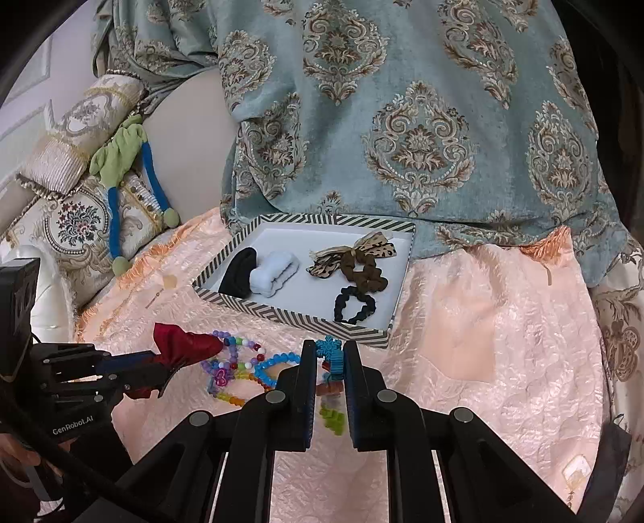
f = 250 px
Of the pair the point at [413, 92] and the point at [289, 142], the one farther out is the point at [289, 142].
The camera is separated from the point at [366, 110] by 38.6 centimetres.
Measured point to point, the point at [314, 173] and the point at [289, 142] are 10.5 centimetres apart.
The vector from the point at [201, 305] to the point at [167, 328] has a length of 24.5 centimetres.
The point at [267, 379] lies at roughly 25.5 centimetres from the camera.
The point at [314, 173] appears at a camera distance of 48.2 centimetres.
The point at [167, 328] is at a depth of 16.1 centimetres.
